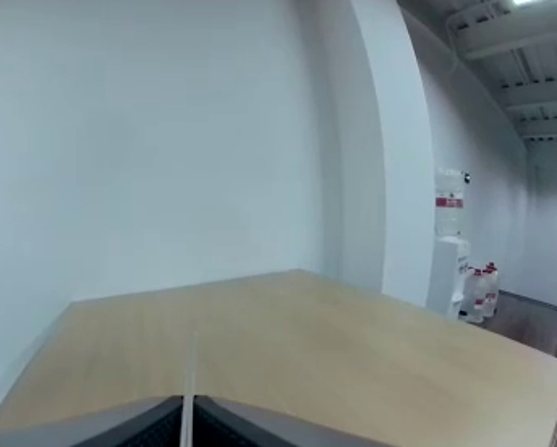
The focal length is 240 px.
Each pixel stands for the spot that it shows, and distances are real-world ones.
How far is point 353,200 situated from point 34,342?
160.5 centimetres

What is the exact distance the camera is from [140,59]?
827mm

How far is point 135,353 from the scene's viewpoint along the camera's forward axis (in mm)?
380

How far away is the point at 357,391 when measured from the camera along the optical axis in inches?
13.27

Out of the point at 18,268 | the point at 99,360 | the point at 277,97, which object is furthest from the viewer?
the point at 277,97

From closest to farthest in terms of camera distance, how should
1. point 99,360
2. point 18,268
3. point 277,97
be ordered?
point 99,360
point 18,268
point 277,97

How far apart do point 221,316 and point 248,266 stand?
464 mm

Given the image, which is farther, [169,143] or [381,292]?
[381,292]

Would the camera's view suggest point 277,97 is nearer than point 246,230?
No

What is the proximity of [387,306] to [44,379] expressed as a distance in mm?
862

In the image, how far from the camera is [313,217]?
126.0cm

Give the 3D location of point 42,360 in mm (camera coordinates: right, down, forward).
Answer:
(-466, 269, 287)

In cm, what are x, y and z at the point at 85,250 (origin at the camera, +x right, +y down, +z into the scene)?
(-68.6, 6.9, 69.5)

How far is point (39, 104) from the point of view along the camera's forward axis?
61.2cm

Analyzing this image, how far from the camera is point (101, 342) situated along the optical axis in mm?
401

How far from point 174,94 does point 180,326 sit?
882 mm

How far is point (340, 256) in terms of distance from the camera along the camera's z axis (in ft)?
4.50

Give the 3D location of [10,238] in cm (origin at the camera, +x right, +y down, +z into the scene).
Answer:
(-93.2, -0.2, 53.5)

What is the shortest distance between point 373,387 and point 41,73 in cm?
135.6

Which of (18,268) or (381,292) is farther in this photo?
(381,292)

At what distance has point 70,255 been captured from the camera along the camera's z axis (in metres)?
0.66

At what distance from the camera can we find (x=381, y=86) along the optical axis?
1.19 metres

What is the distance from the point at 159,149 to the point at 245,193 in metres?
0.39
